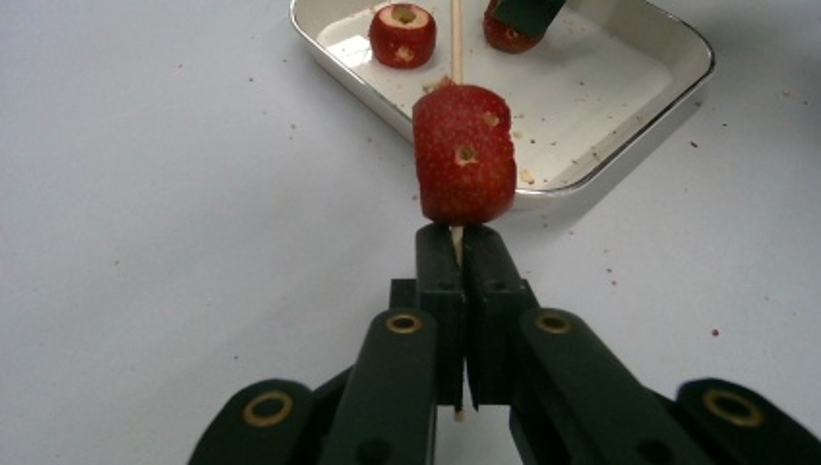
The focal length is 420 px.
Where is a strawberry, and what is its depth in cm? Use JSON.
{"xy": [463, 144], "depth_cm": 8.2}
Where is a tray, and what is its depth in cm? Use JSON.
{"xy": [597, 92], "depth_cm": 19.0}
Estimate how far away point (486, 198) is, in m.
0.085
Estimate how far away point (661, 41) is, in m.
0.205
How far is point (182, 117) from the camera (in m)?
0.166
